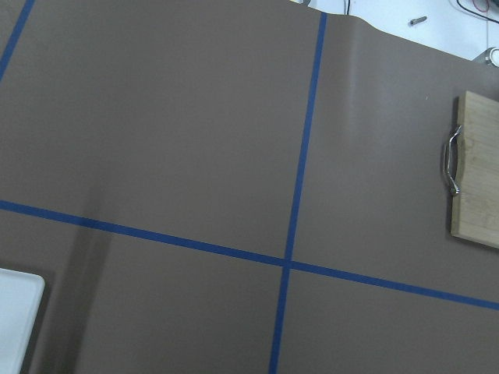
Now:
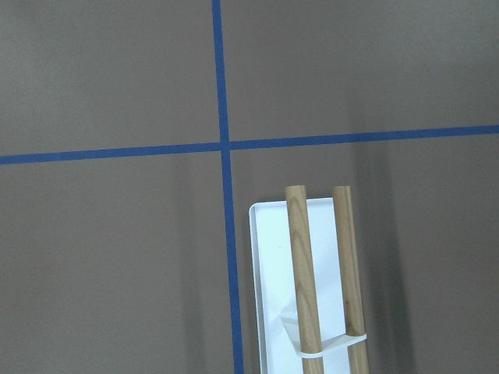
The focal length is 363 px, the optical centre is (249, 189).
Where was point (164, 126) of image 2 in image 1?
out of view
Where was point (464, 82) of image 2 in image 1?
[203, 200]
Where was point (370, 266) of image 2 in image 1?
[46, 350]
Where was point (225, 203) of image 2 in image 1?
out of view
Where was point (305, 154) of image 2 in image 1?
[27, 225]
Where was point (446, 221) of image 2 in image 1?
[138, 324]
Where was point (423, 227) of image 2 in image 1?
[114, 325]
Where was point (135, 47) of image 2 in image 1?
out of view
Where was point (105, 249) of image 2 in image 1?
out of view
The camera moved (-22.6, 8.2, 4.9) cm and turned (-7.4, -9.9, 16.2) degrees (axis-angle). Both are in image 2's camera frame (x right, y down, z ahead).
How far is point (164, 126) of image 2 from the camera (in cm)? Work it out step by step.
In image 1: out of view, so can't triangulate
Depth by eye ≈ 40.9 cm
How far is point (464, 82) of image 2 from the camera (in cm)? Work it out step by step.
In image 1: (203, 200)
Lens distortion: small
With the camera's turn undone = (203, 200) rotated by (7.4, 9.9, -16.2) degrees = (263, 157)
Parallax in x = 263 − 464 = -201 px
Pixels from centre = 263 − 249 = 14 px
Depth = (focal length × move right − pixels from centre × move ahead) / parallax = (363 × (-22.6) − 14 × 4.9) / (-201) = (-8203.8 − 68.6) / (-201) = -8272.4 / (-201) = 41.2 cm
